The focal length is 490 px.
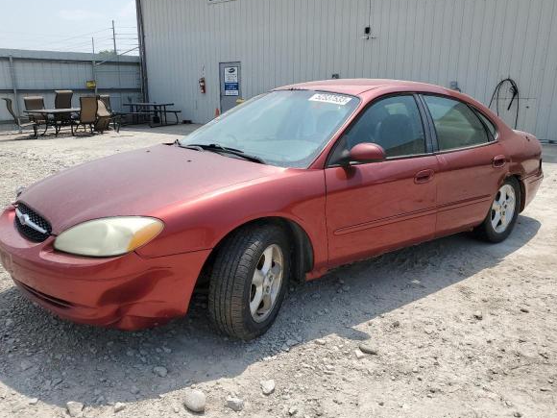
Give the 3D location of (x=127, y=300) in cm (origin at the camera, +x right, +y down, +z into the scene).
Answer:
(-71, 43, 228)

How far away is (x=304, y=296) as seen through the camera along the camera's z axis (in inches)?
131

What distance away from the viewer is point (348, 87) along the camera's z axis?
3480mm

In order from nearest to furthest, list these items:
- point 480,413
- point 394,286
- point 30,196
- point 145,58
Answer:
point 480,413 < point 30,196 < point 394,286 < point 145,58

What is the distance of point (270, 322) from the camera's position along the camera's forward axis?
2.80m

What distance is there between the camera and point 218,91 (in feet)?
53.0

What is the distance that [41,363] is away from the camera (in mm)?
2473

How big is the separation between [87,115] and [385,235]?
11.9 meters

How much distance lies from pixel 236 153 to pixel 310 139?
48 cm

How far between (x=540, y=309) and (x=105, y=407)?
107 inches

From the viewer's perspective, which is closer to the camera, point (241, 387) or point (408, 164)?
point (241, 387)

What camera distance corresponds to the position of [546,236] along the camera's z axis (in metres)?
4.68

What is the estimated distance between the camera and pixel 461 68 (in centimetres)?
1107

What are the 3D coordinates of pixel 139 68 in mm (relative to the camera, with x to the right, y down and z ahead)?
(-5302, -5354, 18618)

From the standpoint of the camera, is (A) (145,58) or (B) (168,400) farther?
(A) (145,58)

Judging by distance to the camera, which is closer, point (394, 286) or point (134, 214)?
point (134, 214)

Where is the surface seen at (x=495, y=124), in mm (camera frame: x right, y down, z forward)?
(1894, -739, 4281)

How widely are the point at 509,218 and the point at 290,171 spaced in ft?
8.78

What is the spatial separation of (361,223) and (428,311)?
28.9 inches

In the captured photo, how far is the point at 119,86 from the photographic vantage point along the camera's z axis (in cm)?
1807

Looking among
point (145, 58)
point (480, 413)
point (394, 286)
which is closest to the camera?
point (480, 413)

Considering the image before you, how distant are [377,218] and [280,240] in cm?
78

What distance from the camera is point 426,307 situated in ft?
10.6
